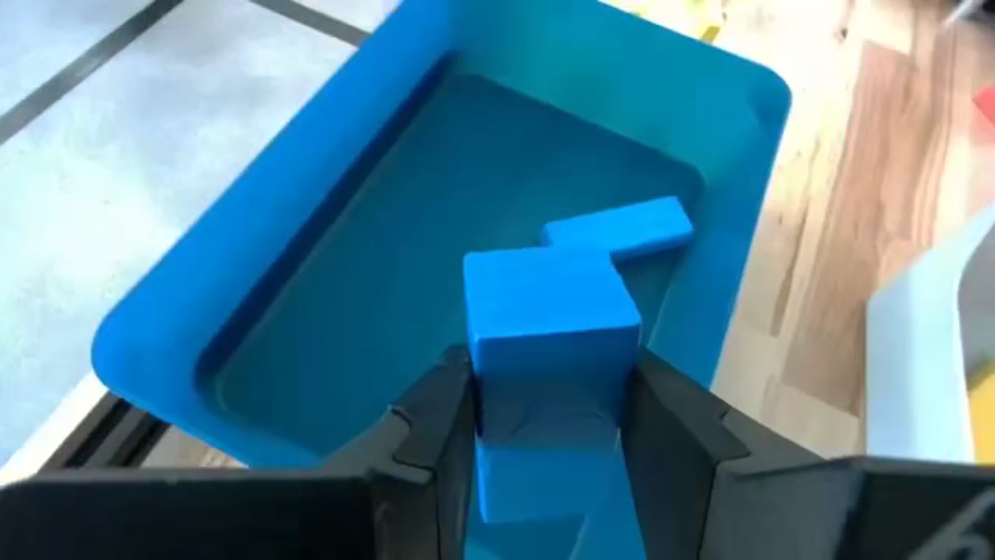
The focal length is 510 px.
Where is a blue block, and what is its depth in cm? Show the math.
Pixel: (633, 231)
Endpoints: (612, 208), (623, 258)
Apparent span = √((623 − 612)² + (258 − 208)²) = 51 px
Physical span ≈ 2.7 cm
Distance from the camera = focal length × physical span ÷ apparent span = 510 × 2.7 ÷ 51 = 27.0 cm
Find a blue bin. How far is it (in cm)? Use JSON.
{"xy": [516, 114], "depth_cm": 29.7}
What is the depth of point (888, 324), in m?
0.237
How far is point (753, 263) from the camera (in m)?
0.269
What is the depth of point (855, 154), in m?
0.311
